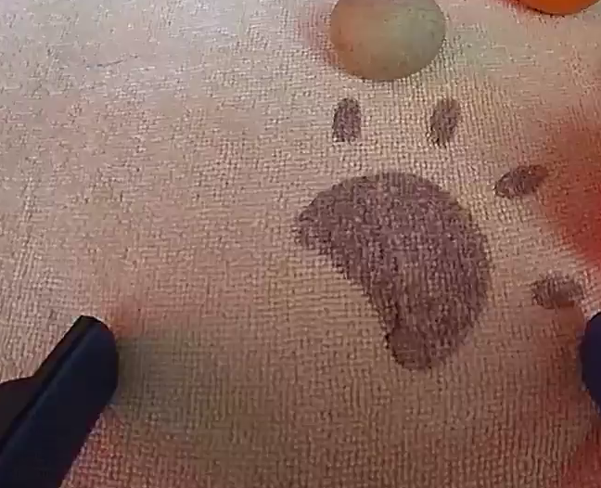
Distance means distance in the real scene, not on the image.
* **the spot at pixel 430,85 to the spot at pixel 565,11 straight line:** 51 millimetres
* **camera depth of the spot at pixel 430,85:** 145 millimetres
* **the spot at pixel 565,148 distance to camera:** 132 millimetres
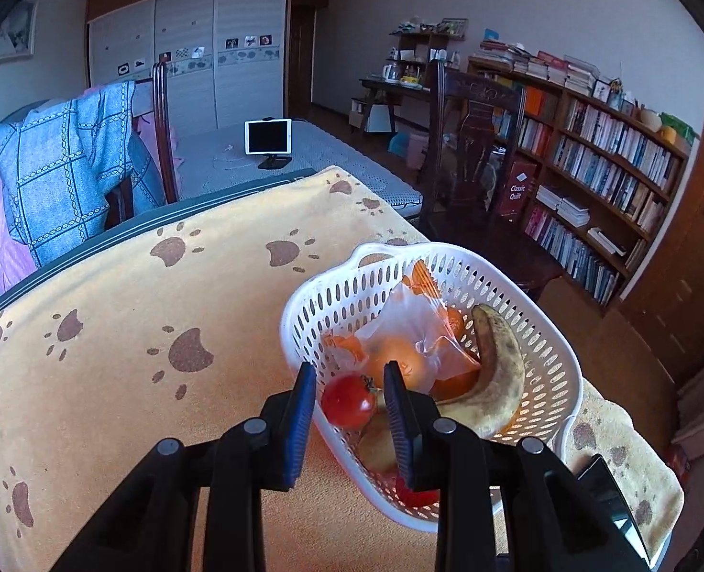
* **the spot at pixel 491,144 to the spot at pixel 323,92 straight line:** 4271 millimetres
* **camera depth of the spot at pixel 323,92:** 4077 millimetres
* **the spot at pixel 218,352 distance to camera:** 212 millimetres
